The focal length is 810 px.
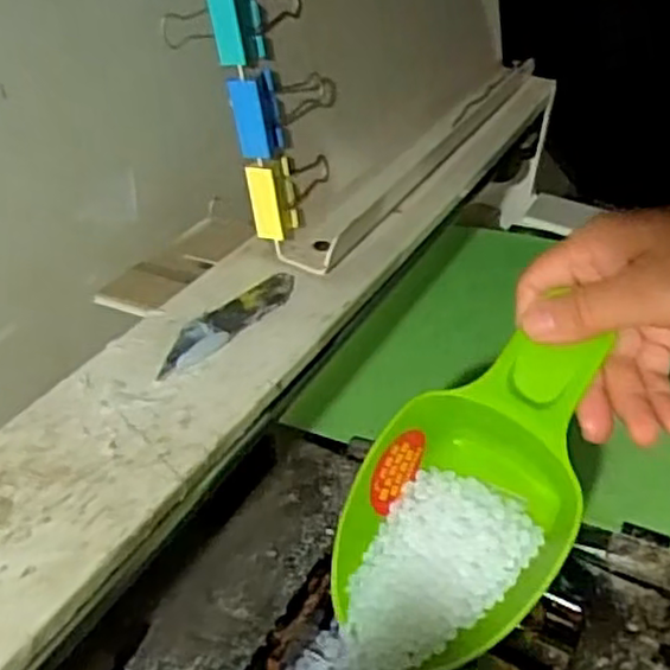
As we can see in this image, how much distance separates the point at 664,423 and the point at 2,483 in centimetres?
26.3

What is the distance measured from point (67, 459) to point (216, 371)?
0.246 ft

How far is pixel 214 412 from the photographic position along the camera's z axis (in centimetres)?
34.8

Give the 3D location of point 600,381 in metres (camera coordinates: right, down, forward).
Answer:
(0.114, 0.020, 0.351)

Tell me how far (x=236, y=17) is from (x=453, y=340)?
27.5 centimetres

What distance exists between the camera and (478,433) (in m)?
0.39

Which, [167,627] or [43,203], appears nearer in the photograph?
[167,627]

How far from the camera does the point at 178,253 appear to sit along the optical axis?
28.10 inches

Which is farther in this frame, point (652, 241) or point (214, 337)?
point (214, 337)

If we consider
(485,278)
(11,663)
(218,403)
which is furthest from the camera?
(485,278)

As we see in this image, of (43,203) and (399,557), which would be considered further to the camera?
(43,203)

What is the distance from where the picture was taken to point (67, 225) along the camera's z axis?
701mm

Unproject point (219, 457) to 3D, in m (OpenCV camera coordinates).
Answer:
(-0.047, 0.050, 0.336)

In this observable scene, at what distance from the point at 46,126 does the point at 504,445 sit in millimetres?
462

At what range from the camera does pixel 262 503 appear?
0.44 m

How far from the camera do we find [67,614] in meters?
0.28

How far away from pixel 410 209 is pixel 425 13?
26.5cm

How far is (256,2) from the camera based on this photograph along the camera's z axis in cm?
38.9

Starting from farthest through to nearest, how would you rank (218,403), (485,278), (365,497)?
(485,278), (365,497), (218,403)

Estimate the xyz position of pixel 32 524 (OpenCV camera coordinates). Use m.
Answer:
(-0.107, 0.067, 0.295)

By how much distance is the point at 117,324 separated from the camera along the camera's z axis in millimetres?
744

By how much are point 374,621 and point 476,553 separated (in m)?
0.06

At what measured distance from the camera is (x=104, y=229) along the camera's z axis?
72.5 cm
